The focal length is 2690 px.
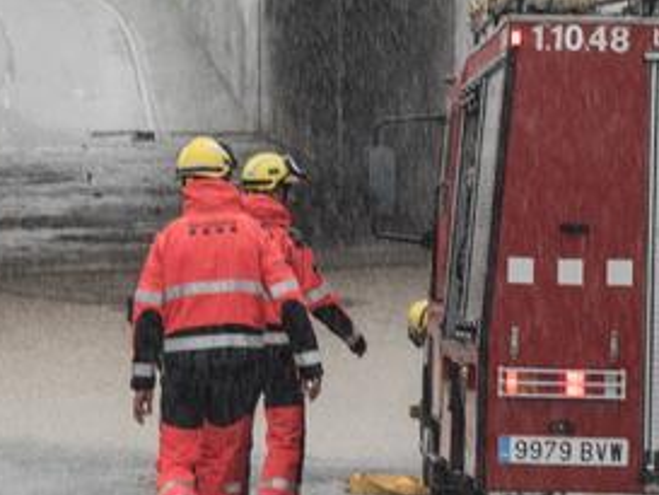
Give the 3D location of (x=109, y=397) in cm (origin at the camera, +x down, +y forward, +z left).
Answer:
(114, 2038, 167)

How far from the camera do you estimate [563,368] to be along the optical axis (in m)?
11.1

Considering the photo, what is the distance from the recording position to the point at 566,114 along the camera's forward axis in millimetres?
11078

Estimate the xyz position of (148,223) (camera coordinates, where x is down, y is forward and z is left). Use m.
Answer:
(-0.38, 41.84, 2.82)

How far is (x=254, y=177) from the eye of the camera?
13149 mm

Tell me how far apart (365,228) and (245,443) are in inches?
1121

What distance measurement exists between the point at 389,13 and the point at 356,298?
45.4 ft

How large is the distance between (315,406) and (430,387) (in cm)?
651

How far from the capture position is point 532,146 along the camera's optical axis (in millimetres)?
11061

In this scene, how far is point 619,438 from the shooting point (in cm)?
1102

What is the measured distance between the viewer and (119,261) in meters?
34.5

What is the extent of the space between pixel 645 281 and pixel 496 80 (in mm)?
1159

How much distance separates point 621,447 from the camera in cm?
1101

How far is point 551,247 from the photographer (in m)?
11.1

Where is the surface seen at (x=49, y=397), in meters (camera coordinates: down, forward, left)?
(1.13, 20.27, 2.11)

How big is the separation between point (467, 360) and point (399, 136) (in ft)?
97.3

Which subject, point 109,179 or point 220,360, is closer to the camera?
point 220,360

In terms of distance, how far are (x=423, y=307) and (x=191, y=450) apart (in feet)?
7.16

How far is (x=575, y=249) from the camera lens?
36.3 feet
